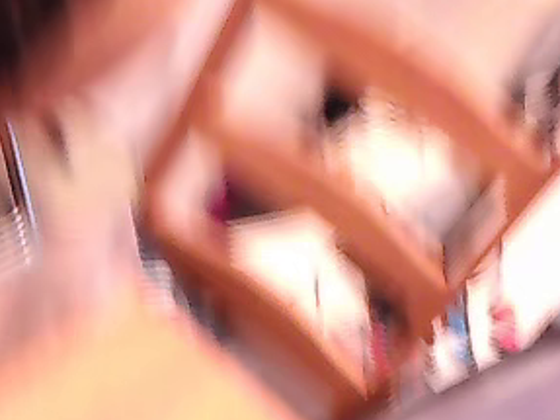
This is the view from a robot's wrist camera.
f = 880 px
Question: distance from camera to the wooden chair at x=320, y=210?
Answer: 87.2 cm.

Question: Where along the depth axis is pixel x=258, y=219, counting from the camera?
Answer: 136.5 cm.

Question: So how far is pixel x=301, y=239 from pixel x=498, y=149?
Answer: 68.7 cm.

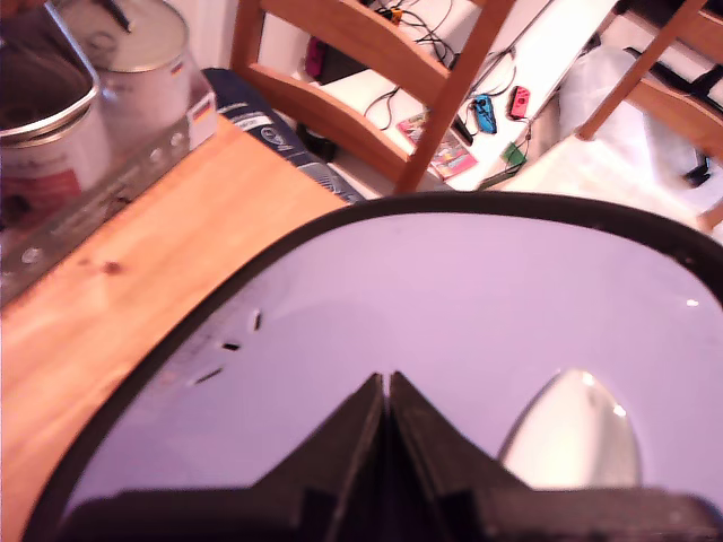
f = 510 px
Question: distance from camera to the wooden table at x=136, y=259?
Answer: 45.7 cm.

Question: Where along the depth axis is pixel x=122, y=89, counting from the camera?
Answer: 41.8 cm.

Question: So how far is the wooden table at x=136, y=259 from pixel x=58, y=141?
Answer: 12.1 cm.

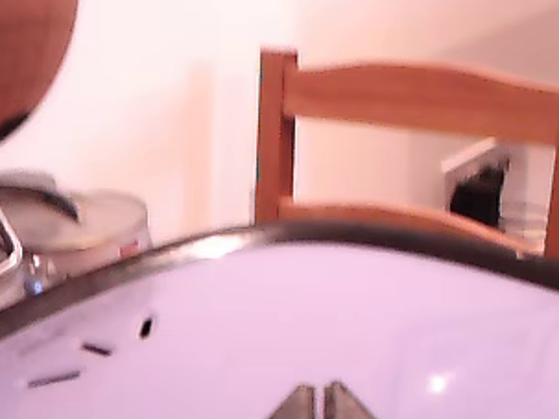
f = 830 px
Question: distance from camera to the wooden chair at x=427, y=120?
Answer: 78.9 cm.

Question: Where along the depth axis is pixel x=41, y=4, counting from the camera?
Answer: 46.5 cm.

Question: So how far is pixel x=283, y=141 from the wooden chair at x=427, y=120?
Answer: 17.3 cm.

